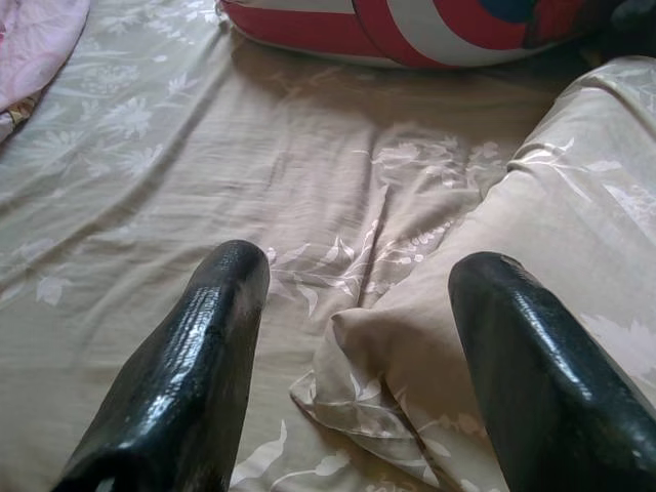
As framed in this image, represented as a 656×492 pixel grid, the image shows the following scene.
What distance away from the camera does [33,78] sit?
60.7 cm

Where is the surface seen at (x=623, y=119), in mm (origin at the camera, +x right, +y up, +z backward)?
(340, 144, -468)

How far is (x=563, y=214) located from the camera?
380 millimetres

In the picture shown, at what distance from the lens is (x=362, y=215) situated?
1.647 ft

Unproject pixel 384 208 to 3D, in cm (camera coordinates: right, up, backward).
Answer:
(7.0, 4.5, -51.1)

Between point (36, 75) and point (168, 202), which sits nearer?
point (168, 202)

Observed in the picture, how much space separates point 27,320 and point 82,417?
12.7cm

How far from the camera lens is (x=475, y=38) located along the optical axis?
1.908 feet

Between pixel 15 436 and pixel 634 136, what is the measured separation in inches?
26.69

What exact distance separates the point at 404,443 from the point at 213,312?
1.050 ft

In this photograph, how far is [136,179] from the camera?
52.9cm

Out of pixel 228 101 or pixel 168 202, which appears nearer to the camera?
pixel 168 202

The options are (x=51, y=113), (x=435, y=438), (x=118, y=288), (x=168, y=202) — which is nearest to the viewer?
(x=435, y=438)

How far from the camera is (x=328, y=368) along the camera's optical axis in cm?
36.3

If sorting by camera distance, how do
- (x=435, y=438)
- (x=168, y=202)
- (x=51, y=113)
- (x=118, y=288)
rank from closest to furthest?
(x=435, y=438) < (x=118, y=288) < (x=168, y=202) < (x=51, y=113)

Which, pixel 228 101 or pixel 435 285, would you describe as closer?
pixel 435 285

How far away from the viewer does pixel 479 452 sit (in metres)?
0.31

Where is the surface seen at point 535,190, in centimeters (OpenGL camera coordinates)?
(20.6, 5.4, -40.8)

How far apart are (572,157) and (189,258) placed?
0.43 m

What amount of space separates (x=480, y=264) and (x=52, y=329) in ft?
1.49

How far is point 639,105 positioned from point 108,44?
0.80m

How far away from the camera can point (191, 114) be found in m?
0.61

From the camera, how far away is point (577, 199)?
39.3 cm
